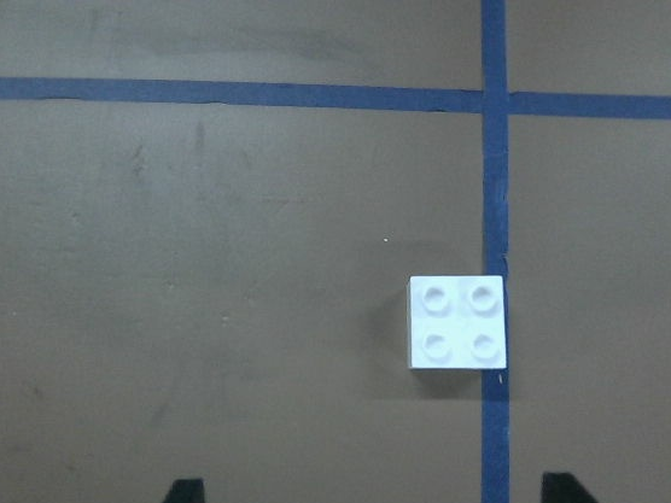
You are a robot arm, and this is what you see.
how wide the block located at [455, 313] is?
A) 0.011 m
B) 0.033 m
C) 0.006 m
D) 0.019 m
B)
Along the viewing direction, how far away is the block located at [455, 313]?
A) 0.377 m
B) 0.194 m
B)
